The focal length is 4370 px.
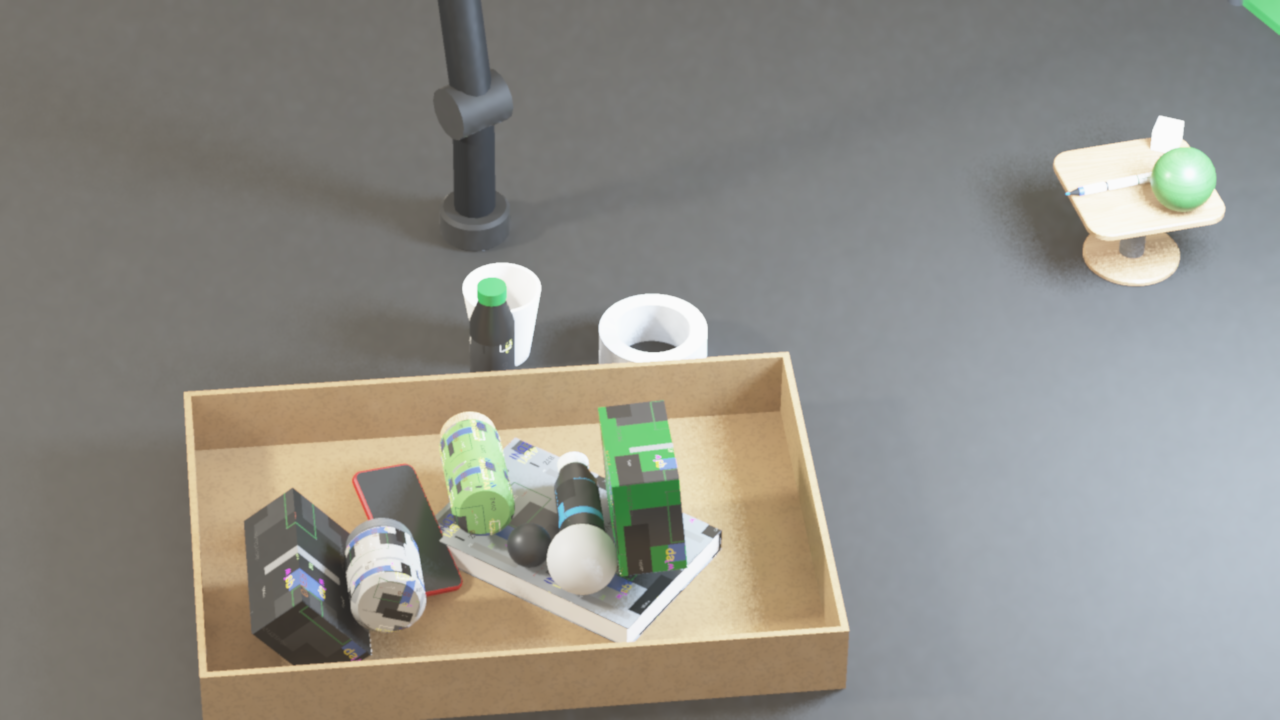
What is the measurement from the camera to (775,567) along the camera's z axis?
4.22 meters

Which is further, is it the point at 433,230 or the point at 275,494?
the point at 433,230

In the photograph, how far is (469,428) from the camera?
13.935ft

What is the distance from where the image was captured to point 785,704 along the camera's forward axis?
13.401 ft

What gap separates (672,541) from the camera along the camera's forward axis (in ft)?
13.47

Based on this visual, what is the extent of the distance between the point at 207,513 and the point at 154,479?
3.02 inches

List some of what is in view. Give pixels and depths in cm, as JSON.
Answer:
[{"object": "phone", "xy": [416, 514], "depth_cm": 421.1}, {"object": "box", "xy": [301, 584], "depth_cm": 402.9}]

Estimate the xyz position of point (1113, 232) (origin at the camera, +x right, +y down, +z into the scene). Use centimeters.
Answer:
(48.4, -13.0, 447.1)

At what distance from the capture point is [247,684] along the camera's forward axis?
400.8cm

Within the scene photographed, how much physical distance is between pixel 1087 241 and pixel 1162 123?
0.483ft

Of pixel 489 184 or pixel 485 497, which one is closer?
pixel 485 497

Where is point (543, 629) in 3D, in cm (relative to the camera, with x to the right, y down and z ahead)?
(-9.2, 25.6, 415.3)

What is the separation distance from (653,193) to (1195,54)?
0.66 meters

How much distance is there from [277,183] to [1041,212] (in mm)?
815

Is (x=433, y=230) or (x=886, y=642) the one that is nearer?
(x=886, y=642)

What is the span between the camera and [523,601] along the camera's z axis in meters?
4.18

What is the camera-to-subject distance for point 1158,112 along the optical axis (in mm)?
4785

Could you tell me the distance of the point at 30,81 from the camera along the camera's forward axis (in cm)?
480.2
